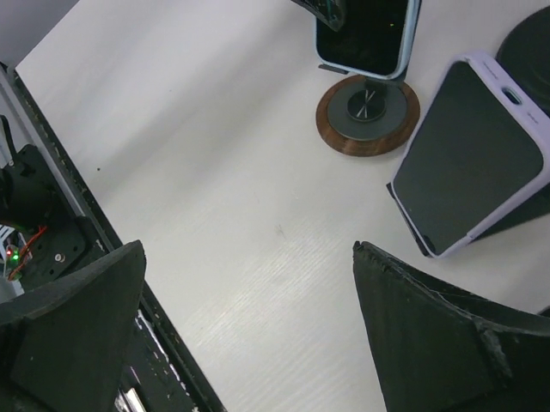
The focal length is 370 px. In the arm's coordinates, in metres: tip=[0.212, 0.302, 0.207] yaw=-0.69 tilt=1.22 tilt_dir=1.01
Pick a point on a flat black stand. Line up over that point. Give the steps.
Flat black stand: at (542, 202)
Spot straight below the gripper: (325, 291)
Offset right in the image ≈ 0.172 m
Offset up in the image ≈ 0.062 m
Image right, in the arm's axes = (cos(yaw), sin(yaw)) = (cos(-0.69), sin(-0.69)) = (0.771, -0.637)
Image up, in the arm's axes = (-sin(yaw), cos(yaw)) = (0.637, 0.771)
Move = offset right · image right + offset up · image up = 0.172 · (0.771, -0.637) + 0.062 · (0.637, 0.771) = (0.172, -0.062) m
New position = tip + move = (0.212, 0.302) + (0.172, -0.062) = (0.384, 0.240) m
Distance to move = √(0.172² + (-0.062)²) = 0.183 m
Already lined up (within 0.02 m)? 0.183 ≥ 0.02, so no
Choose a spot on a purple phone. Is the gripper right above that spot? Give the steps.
Purple phone: at (473, 154)
Spot straight below the gripper: (325, 291)
Offset right in the image ≈ 0.103 m
Offset up in the image ≈ 0.058 m
Image right, in the arm's axes = (cos(yaw), sin(yaw)) = (cos(-0.69), sin(-0.69)) = (0.771, -0.637)
Image up, in the arm's axes = (-sin(yaw), cos(yaw)) = (0.637, 0.771)
Move = offset right · image right + offset up · image up = 0.103 · (0.771, -0.637) + 0.058 · (0.637, 0.771) = (0.116, -0.021) m
New position = tip + move = (0.212, 0.302) + (0.116, -0.021) = (0.328, 0.281) m
Distance to move = √(0.116² + (-0.021)²) = 0.118 m
Lined up (within 0.02 m)? 0.118 ≥ 0.02, so no
